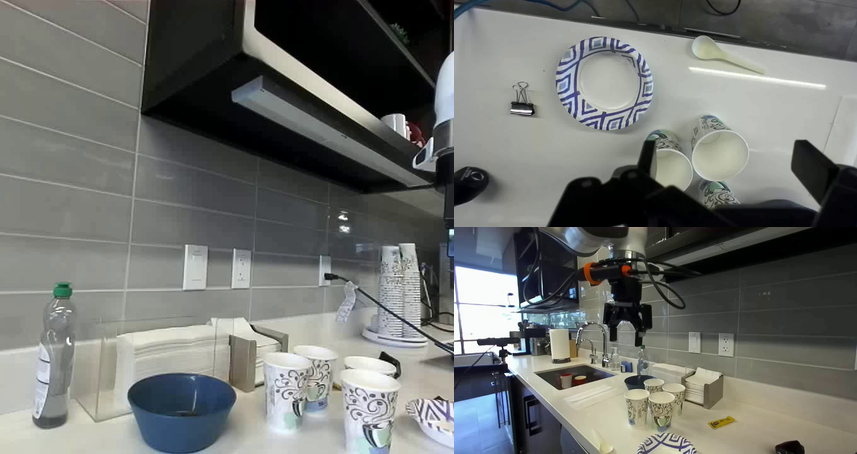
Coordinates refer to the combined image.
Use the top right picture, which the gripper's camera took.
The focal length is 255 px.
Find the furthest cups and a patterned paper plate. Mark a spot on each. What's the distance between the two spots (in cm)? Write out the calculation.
Furthest cups: pixel (718, 196), depth ~ 44.9 cm
Patterned paper plate: pixel (605, 82), depth ~ 43.7 cm
Difference in the image plane ~ 28.0 cm
Depth difference = 44.9 - 43.7 = 1.2 cm
Total distance = sqrt(difference in the image plane**2 + depth difference**2) = sqrt(28.0**2 + 1.2**2) = 28.0 cm
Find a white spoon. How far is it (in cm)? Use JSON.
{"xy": [721, 53], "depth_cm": 43.8}
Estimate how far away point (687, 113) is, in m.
0.474
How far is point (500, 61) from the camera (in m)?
0.410
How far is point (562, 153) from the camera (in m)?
0.475
